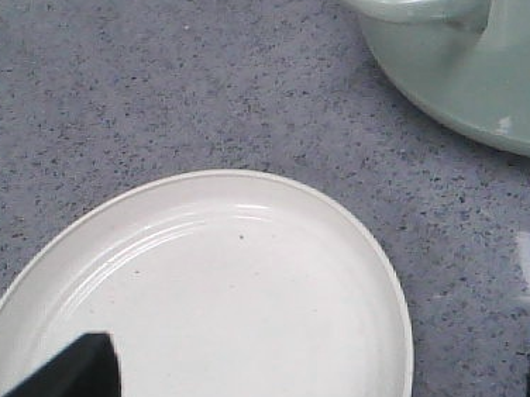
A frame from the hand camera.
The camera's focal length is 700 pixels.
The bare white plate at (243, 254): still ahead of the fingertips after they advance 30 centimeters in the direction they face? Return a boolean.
False
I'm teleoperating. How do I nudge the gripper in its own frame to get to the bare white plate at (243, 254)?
Measured from the fingertips in gripper coordinates, the bare white plate at (243, 254) lies 3.7 centimeters left, 8.2 centimeters down and 20.8 centimeters forward.
